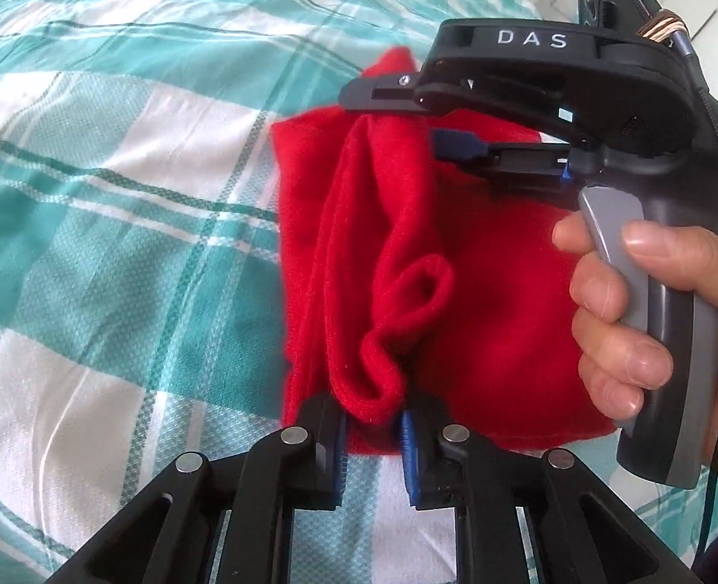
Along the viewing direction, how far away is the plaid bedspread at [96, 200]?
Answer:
13.3 cm
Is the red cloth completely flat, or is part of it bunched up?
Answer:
Part of it is bunched up
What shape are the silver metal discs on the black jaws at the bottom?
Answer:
Round
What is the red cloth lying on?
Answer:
It is lying on a teal and white checked fabric.
